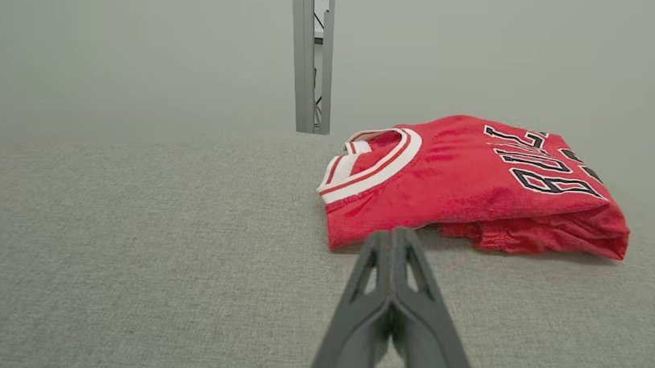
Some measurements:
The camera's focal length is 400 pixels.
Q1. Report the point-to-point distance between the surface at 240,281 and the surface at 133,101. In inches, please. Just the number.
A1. 27.3

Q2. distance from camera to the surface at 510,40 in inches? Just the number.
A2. 27.8

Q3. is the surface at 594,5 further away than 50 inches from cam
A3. No

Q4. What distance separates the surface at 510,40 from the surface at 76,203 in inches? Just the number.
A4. 27.8

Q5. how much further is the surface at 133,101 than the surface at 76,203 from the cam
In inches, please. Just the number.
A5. 20.0

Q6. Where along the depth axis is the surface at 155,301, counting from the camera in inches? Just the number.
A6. 9.5

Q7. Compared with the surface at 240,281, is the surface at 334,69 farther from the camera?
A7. Yes

